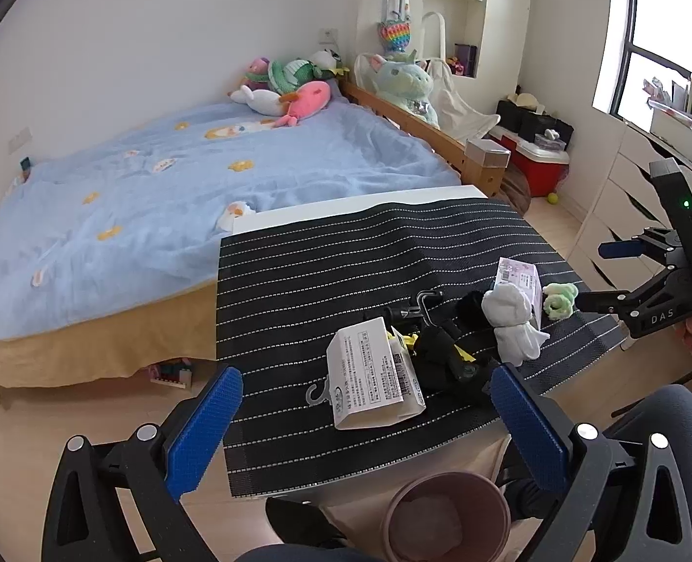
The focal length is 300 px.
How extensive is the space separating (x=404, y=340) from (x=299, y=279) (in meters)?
0.128

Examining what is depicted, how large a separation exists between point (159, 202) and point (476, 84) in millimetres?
1557

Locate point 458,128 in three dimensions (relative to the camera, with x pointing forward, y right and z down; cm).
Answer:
(117.3, 49.8, -70.0)

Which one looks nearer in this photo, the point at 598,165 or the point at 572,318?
the point at 572,318

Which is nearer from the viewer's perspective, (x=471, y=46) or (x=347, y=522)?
(x=347, y=522)

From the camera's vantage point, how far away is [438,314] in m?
0.270

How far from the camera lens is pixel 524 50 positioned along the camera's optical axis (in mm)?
1177

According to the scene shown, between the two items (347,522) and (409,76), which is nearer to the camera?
(347,522)

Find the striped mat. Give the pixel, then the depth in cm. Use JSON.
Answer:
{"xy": [344, 267], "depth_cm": 32.0}

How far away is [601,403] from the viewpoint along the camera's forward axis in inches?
24.11

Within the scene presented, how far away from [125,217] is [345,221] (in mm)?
532

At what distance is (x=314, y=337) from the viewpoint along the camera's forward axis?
258 mm

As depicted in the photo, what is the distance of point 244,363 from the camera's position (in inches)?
9.45

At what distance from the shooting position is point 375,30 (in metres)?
0.978

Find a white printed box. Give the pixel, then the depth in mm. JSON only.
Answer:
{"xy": [371, 379], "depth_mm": 182}

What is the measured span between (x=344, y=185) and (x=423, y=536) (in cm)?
70.1

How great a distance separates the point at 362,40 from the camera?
1012 millimetres

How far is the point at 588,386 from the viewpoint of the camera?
0.661 m

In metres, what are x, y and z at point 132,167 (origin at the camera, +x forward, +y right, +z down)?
(0.787, -0.738, -0.388)

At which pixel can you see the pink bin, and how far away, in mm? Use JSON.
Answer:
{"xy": [446, 526], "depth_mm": 429}
